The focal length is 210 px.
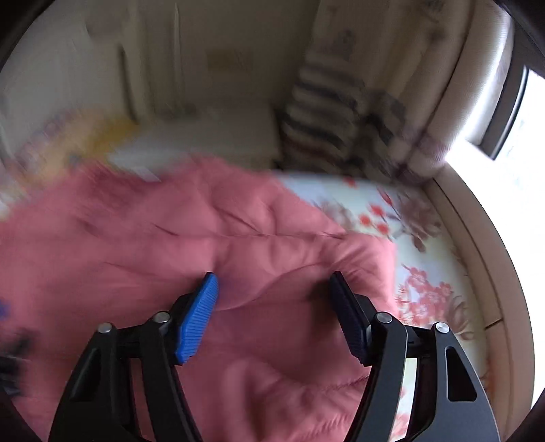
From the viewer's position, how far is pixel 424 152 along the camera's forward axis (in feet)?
0.740

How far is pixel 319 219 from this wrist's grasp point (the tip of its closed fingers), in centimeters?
6.1

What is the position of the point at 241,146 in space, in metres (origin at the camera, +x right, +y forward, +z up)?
(-0.088, 0.556, 0.221)

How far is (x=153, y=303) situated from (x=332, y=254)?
115 mm

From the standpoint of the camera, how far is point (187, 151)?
533 mm

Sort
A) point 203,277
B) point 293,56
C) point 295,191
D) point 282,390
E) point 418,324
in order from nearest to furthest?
point 282,390, point 203,277, point 418,324, point 295,191, point 293,56

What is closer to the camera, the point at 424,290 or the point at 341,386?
the point at 341,386

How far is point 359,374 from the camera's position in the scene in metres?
0.084

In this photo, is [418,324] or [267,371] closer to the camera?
[267,371]

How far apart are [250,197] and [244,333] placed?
10.3cm

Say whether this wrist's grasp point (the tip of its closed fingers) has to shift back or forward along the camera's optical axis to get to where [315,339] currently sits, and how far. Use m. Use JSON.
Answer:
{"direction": "back", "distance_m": 0.032}

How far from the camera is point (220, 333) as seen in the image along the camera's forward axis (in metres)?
0.104

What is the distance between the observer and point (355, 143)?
0.427m

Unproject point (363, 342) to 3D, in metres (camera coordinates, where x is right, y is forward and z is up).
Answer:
(0.033, 0.064, -0.044)

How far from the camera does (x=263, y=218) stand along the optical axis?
155 mm

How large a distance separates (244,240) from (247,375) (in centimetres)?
8.2

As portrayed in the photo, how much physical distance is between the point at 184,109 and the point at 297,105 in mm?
488

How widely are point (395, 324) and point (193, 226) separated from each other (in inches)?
5.35

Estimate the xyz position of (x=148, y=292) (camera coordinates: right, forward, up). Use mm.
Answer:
(-76, 106, -41)

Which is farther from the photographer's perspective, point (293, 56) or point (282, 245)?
point (293, 56)

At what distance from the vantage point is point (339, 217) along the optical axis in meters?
0.222

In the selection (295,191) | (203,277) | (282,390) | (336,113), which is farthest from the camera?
(336,113)

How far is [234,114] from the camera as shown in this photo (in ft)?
2.270

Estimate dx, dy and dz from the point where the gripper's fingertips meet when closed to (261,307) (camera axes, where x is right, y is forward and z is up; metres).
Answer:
(-0.008, -0.018, -0.010)

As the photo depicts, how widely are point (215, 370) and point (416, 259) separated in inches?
8.71

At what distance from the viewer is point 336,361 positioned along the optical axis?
0.089 meters

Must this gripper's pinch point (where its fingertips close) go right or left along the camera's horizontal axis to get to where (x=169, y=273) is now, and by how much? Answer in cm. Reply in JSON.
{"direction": "left", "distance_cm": 6.4}
